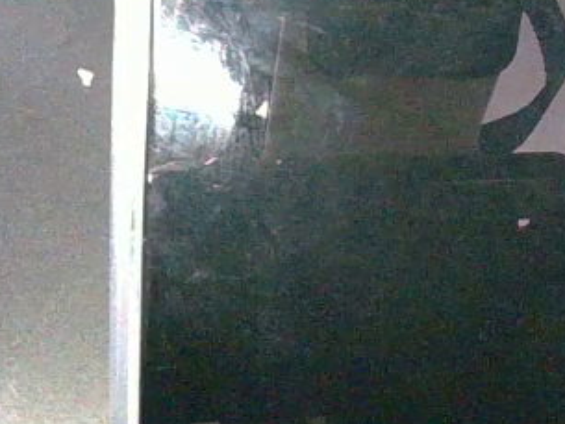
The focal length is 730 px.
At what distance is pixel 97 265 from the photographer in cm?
25.4

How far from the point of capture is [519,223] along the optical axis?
0.269ft

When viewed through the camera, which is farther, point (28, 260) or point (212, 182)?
point (28, 260)

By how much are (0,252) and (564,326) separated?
218 millimetres

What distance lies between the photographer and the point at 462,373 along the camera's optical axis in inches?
3.37

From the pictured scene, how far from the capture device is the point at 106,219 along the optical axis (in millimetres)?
257

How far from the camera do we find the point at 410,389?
0.284ft

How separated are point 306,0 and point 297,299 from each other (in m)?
0.033

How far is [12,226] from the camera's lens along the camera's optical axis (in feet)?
0.860

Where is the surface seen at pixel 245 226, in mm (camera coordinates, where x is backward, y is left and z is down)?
(-83, 4, 2)

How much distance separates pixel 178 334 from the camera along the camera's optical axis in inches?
3.35

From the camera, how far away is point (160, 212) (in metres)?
0.083

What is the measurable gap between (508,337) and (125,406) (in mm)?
46

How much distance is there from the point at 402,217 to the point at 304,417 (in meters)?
0.027

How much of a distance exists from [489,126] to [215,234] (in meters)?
0.033

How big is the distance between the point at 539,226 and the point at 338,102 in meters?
0.028

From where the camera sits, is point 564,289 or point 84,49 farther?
point 84,49

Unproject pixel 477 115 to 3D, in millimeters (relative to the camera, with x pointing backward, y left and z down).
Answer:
(-80, -22, -11)

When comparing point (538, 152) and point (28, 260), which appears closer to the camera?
point (538, 152)

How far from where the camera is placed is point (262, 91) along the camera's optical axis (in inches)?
3.15

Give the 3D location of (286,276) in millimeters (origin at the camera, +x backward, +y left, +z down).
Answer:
(-84, -1, 7)
